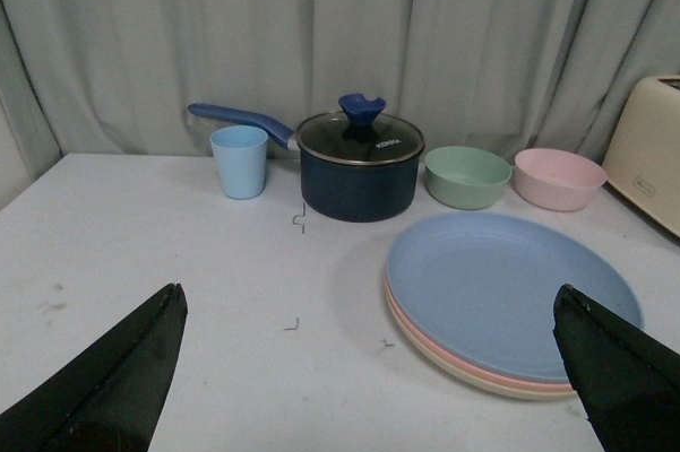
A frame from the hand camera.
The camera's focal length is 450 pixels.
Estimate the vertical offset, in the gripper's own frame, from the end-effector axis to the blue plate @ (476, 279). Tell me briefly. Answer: The gripper should go 24.5 cm down.
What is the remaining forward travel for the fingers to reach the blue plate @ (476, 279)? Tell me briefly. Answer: Around 28.5 cm to go.
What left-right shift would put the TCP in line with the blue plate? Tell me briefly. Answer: About 15.6 cm to the right, I think.
